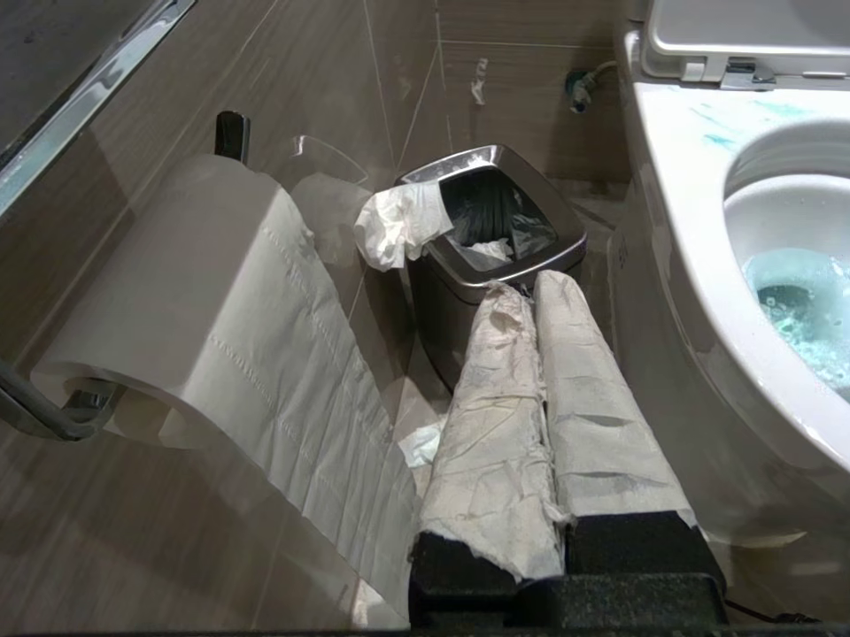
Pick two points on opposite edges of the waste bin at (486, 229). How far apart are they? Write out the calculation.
Actual size ~ 22.4 cm
Edge pixels: (412, 295), (544, 178)
Size in the image = sqrt((544 - 412)**2 + (295 - 178)**2) = 176 px
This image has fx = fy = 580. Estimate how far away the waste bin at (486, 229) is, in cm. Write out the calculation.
Distance = focal length * actual size / size in the image = 580 * 22.4 / 176 = 73.8 cm
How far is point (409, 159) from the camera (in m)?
0.859
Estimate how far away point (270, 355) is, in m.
0.244
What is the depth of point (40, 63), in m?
0.169
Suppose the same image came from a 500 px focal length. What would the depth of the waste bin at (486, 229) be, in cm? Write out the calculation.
Distance = focal length * actual size / size in the image = 500 * 22.4 / 176 = 63.6 cm
